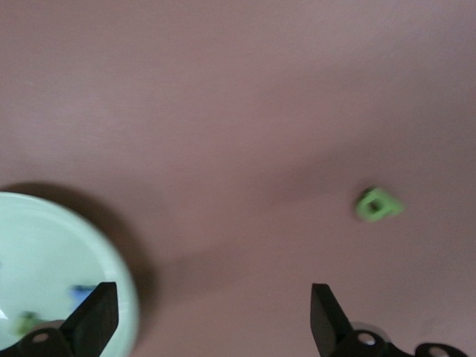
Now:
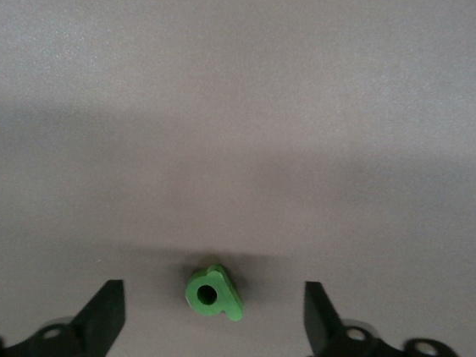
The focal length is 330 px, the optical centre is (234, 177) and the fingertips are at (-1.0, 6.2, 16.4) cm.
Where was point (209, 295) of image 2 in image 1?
[376, 206]
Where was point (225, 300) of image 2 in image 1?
[388, 205]
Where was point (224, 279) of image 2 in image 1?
[383, 191]
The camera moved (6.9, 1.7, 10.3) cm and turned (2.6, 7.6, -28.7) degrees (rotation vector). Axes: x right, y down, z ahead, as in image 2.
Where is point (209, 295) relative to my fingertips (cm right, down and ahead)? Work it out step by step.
In image 1: (376, 206)
Lens distortion: small
Without the rotation = (376, 206) rotated by (-2.6, -7.6, 28.7) degrees = (296, 271)
Shift in x = 296 − 209 = 87 px
Pixels from centre = 296 − 234 = 62 px
Depth = (focal length × move right − pixels from centre × move ahead) / shift = (330 × 6.9 − 62 × 10.3) / 87 = (2277 − 638.6) / 87 = 1638.4 / 87 = 18.8 cm
Right of the camera = (x − centre x) × depth / focal length = (209 − 234) × 18.8 / 330 = -1.4 cm
Down from the camera = (y − centre y) × depth / focal length = (295 − 177) × 18.8 / 330 = 6.7 cm
Offset = (right, down, depth) − fingertips = (-1.4, 6.7, 18.8) − (-1.0, 6.2, 16.4) = (-0.4, 0.5, 2.4) cm
Between the fingers? no
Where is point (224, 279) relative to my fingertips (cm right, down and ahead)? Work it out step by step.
In image 1: (383, 191)
Lens distortion: small
Without the rotation = (383, 191) rotated by (-2.6, -7.6, 28.7) degrees = (308, 261)
Shift in x = 308 − 224 = 84 px
Pixels from centre = 308 − 234 = 74 px
Depth = (focal length × move right − pixels from centre × move ahead) / shift = (330 × 6.9 − 74 × 10.3) / 84 = (2277 − 762.2) / 84 = 1514.8 / 84 = 18.0 cm
Right of the camera = (x − centre x) × depth / focal length = (224 − 234) × 18.0 / 330 = -0.5 cm
Down from the camera = (y − centre y) × depth / focal length = (279 − 177) × 18.0 / 330 = 5.6 cm
Offset = (right, down, depth) − fingertips = (-0.5, 5.6, 18.0) − (-1.0, 6.2, 16.4) = (0.5, -0.6, 1.6) cm
Between the fingers? no
